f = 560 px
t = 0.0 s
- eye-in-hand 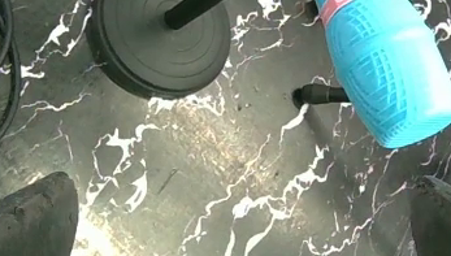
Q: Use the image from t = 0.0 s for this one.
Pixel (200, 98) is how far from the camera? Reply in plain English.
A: Close to 45.4 cm.
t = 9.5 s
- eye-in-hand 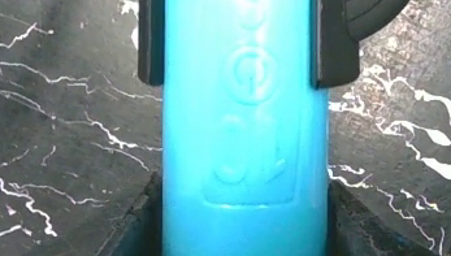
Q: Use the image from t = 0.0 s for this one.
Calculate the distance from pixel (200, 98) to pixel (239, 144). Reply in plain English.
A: Best guess: 5.0 cm.
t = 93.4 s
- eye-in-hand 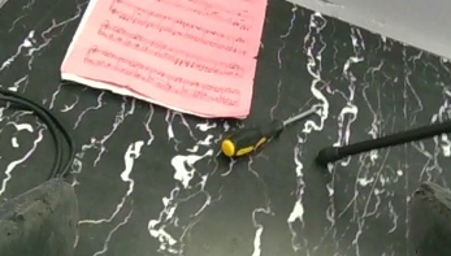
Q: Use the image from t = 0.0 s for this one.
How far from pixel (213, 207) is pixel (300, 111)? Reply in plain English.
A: About 12.4 cm.
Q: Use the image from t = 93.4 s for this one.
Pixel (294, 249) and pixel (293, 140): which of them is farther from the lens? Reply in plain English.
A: Pixel (293, 140), by depth.
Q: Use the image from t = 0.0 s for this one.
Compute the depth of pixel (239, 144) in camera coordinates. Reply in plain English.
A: 46.3 cm, roughly.
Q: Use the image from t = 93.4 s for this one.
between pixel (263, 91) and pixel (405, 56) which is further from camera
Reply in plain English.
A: Pixel (405, 56) is farther.
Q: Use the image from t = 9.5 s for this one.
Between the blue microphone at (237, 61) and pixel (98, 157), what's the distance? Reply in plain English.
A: Roughly 24.1 cm in a straight line.
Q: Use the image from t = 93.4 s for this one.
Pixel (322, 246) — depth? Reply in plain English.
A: Around 56.3 cm.
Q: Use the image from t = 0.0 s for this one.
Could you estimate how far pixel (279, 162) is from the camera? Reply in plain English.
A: That's 48.0 cm.
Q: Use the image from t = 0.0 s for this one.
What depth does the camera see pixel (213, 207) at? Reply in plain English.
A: 44.0 cm or so.
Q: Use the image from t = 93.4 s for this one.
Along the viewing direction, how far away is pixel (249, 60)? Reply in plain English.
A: It's 70.8 cm away.
